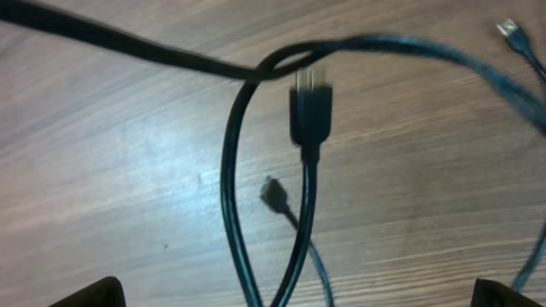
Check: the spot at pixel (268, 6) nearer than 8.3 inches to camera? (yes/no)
No
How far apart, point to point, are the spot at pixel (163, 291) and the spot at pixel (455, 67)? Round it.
The vector from the spot at pixel (163, 291) to the spot at pixel (455, 67) has a length of 16 inches.
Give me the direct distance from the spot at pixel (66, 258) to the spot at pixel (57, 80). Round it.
The spot at pixel (66, 258) and the spot at pixel (57, 80) are 10 inches apart.
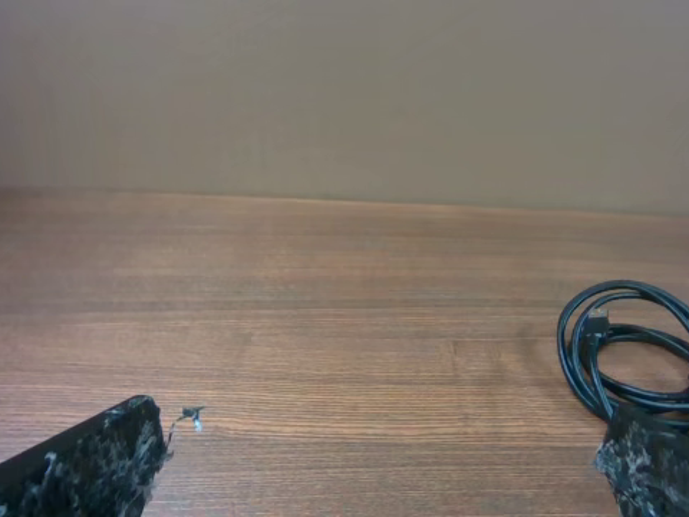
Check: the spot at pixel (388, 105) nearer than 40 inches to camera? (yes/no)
Yes
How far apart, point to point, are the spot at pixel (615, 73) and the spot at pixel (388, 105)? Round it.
The vector from the spot at pixel (615, 73) to the spot at pixel (388, 105) has a length of 11 inches.
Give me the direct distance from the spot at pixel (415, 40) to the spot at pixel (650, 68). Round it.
The spot at pixel (415, 40) and the spot at pixel (650, 68) are 11 inches apart.
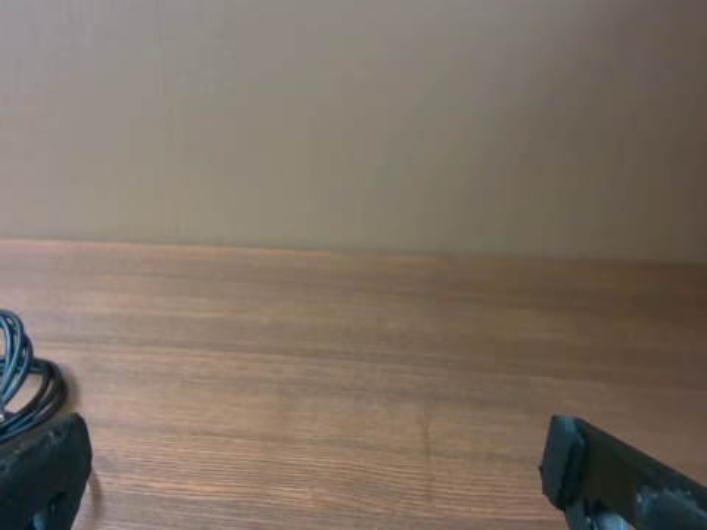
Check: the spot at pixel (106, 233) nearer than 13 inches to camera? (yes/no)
No
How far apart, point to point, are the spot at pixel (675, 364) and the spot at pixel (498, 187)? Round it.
The vector from the spot at pixel (675, 364) to the spot at pixel (498, 187) has a length of 11 inches.
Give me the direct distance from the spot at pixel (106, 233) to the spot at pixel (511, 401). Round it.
The spot at pixel (106, 233) and the spot at pixel (511, 401) are 21 inches apart.
